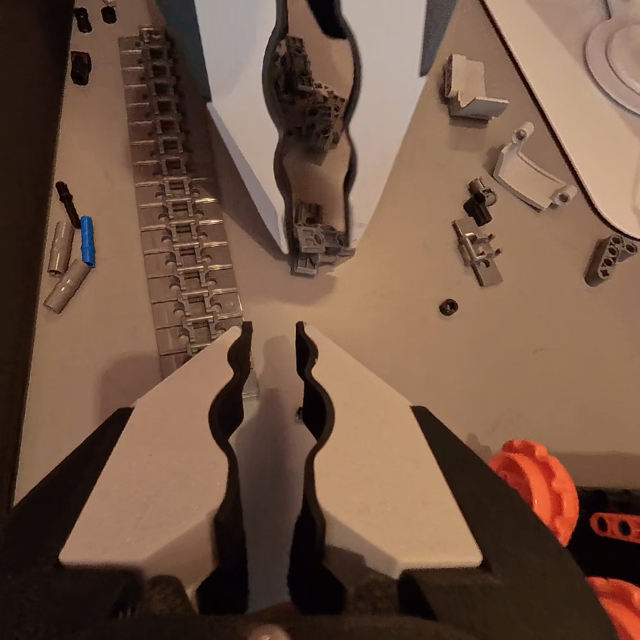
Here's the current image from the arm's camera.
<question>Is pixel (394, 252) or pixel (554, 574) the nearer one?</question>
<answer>pixel (554, 574)</answer>
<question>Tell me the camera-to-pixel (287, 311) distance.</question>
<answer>18.8 centimeters</answer>
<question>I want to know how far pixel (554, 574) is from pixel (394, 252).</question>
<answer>16.7 centimeters</answer>
